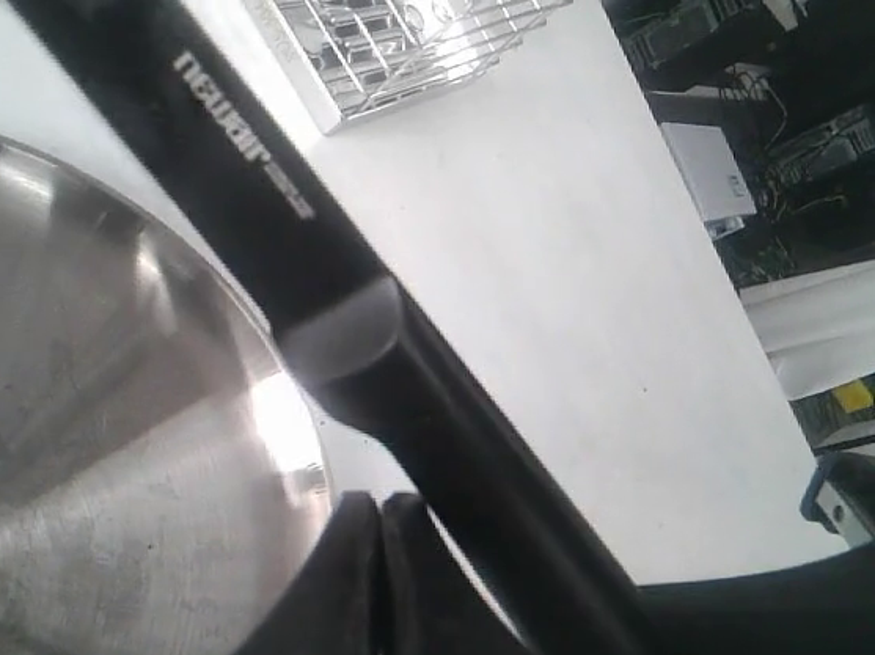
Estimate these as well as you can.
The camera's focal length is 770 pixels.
the wide round shiny steel plate located at (98, 483) forward separation from the fingertips along the gripper's pointing direction	11 cm
side shift to align with the wide round shiny steel plate located at (98, 483)	9 cm to the left
